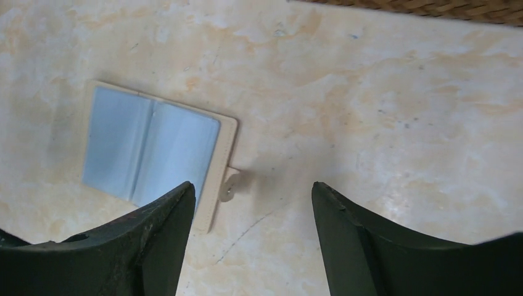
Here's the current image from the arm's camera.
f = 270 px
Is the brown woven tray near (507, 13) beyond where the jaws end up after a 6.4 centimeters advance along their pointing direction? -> Yes.
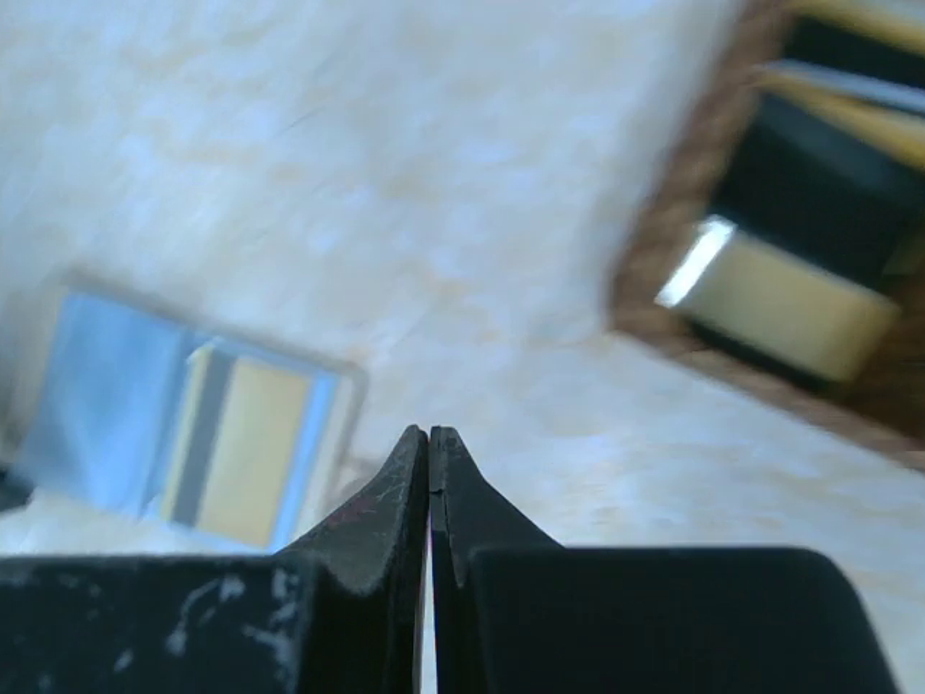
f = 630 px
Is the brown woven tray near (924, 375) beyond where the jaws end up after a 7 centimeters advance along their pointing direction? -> No.
